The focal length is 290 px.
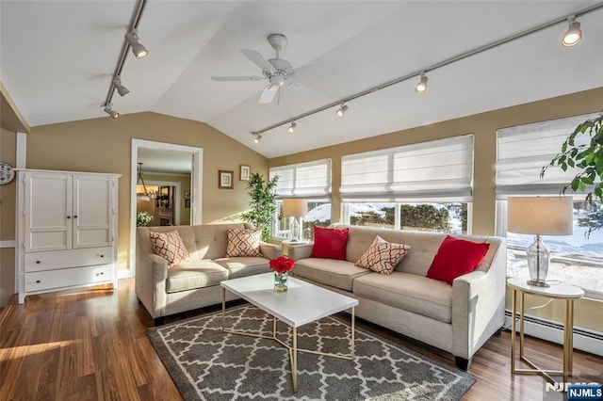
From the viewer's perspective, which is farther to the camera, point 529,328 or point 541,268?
point 529,328

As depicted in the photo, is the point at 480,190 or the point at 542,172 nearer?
the point at 542,172

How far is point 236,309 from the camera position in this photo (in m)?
3.30

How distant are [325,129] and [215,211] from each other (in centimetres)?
268

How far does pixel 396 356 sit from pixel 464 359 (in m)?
0.49

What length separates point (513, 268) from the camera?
3061 millimetres

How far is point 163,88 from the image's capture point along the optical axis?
146 inches

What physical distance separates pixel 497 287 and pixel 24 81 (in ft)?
15.0

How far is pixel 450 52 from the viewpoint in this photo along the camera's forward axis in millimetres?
2531

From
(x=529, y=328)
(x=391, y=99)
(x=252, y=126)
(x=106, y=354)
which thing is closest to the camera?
(x=106, y=354)

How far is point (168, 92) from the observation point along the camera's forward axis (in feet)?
13.1

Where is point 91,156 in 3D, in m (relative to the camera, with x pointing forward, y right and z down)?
(4.37, -3.16, -0.66)

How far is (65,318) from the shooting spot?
9.85 ft

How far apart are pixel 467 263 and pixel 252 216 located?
397 centimetres

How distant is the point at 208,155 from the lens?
554cm

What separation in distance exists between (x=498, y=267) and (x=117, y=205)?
4603mm

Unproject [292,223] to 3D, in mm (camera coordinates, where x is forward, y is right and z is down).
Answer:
(5590, -173, 445)

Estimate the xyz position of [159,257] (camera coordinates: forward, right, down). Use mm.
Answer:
(3135, -1533, 616)

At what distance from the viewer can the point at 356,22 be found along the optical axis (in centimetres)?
239

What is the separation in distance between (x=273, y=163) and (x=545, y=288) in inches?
197

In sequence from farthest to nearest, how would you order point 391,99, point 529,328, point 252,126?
1. point 252,126
2. point 391,99
3. point 529,328

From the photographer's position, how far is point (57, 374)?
6.78 ft

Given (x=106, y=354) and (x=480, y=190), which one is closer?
(x=106, y=354)
